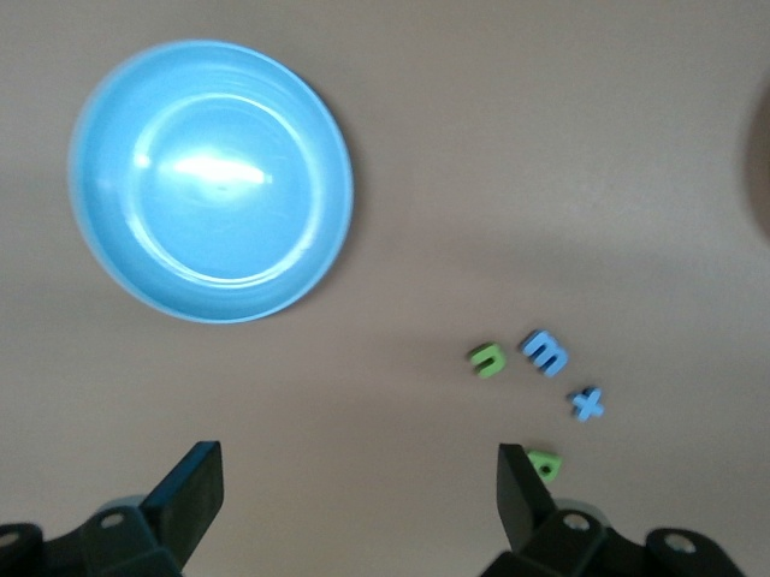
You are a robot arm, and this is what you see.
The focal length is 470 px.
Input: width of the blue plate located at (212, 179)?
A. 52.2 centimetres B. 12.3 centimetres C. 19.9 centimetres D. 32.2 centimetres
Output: C
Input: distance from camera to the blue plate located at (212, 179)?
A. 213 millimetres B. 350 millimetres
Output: B
